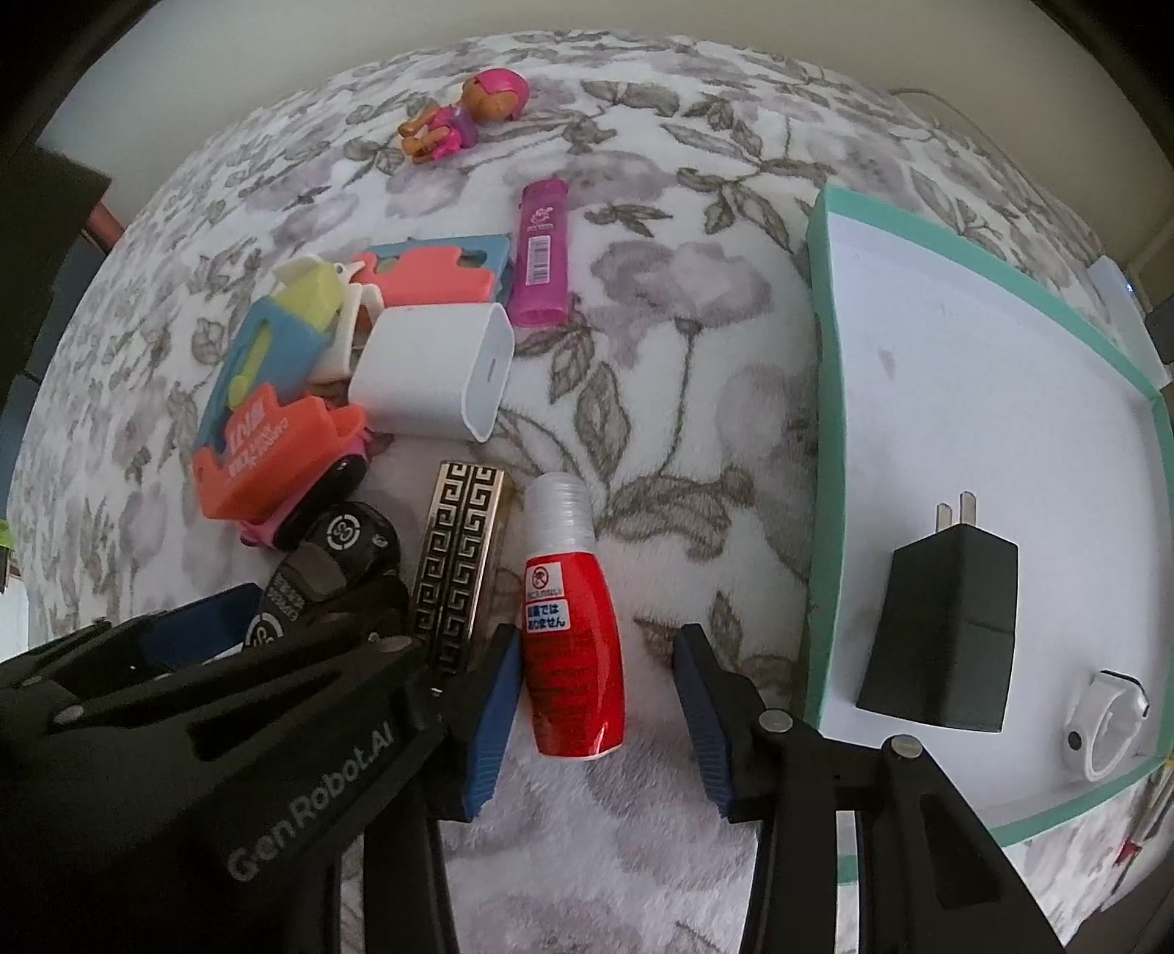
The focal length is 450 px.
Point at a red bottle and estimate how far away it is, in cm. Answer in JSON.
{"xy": [572, 623], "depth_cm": 10.8}
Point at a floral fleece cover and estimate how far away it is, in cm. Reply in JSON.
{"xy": [698, 307], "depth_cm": 14.9}
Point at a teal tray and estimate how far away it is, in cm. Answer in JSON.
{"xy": [828, 439], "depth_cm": 11.7}
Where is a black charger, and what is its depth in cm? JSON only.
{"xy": [944, 623], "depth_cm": 8.4}
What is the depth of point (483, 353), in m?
0.125
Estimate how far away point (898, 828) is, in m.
0.043
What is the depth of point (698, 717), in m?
0.090
